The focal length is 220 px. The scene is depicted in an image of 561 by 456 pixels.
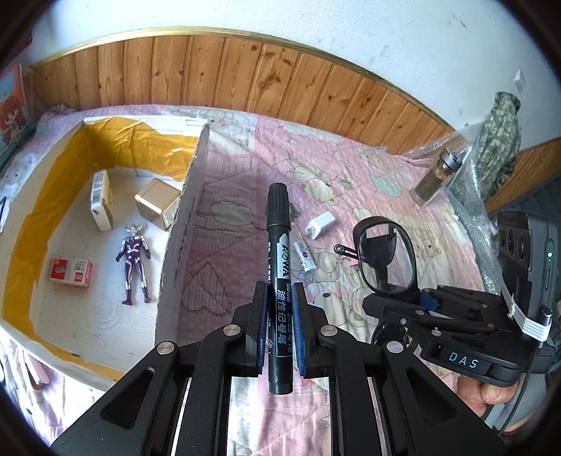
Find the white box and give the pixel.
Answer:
(182, 225)

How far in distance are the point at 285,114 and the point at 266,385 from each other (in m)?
0.608

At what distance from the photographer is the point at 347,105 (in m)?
0.519

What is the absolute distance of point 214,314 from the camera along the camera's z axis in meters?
0.233

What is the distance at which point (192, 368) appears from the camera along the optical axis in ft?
0.210

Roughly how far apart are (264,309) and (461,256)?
65.6cm

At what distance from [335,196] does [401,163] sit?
43.2 cm

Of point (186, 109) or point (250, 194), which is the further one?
point (186, 109)

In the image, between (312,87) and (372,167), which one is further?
(372,167)

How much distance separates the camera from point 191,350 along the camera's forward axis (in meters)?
0.071

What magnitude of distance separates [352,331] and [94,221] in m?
0.409

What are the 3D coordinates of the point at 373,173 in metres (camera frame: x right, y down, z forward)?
(0.258, -0.159, 0.527)

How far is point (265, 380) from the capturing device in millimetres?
203

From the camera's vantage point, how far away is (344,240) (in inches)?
13.97

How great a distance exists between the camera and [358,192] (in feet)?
1.487

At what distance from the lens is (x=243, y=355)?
7.0 centimetres

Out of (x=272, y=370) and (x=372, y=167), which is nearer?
(x=272, y=370)

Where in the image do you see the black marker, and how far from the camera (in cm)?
(279,253), 12.6 cm

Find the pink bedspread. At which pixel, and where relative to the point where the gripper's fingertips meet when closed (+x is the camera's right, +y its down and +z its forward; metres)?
(245,168), offset (-0.058, -0.152, 0.256)

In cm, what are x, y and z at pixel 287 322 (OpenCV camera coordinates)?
(0.5, 4.8, 11.0)
